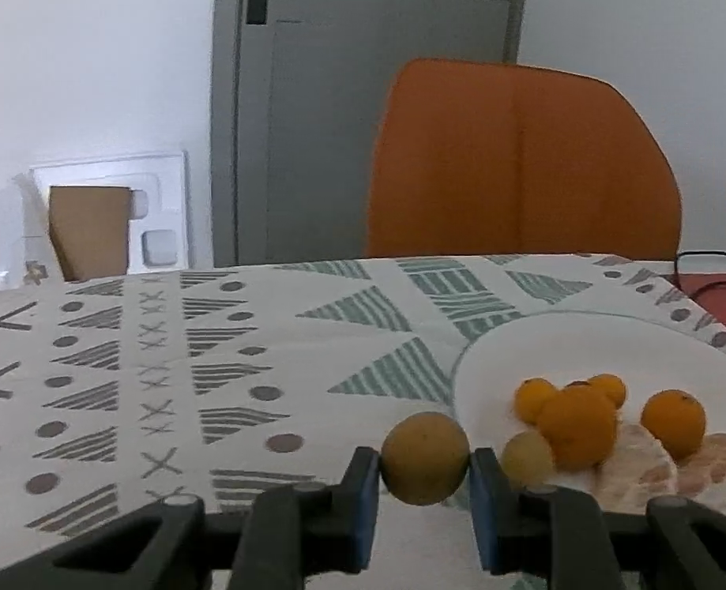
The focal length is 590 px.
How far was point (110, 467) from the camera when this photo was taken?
0.27 m

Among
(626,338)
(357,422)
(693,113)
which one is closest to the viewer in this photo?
(357,422)

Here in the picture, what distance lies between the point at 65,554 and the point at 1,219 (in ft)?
5.21

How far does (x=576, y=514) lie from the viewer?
8.9 centimetres

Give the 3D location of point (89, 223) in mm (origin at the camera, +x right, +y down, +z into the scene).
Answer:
(-781, -208, 1542)

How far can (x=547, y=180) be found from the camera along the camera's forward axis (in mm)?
804

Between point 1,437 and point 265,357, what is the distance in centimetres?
17.3

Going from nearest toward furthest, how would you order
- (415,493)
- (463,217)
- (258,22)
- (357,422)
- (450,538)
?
1. (415,493)
2. (450,538)
3. (357,422)
4. (463,217)
5. (258,22)

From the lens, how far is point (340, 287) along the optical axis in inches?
18.15

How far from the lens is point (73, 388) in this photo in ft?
1.07

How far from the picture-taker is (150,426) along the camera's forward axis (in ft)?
0.98

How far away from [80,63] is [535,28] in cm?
130.1

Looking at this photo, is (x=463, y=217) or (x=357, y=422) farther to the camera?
(x=463, y=217)

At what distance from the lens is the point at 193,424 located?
29.8cm

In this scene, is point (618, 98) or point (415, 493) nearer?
point (415, 493)

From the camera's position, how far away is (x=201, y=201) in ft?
5.46

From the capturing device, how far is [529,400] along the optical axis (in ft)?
1.01

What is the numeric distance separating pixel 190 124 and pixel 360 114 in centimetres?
48.9

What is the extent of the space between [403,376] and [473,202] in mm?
452

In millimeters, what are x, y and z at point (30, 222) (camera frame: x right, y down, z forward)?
(-902, -202, 1401)

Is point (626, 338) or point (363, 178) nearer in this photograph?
point (626, 338)

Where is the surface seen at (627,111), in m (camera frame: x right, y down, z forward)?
(0.392, -0.283, 0.796)

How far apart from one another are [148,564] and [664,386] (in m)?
0.34
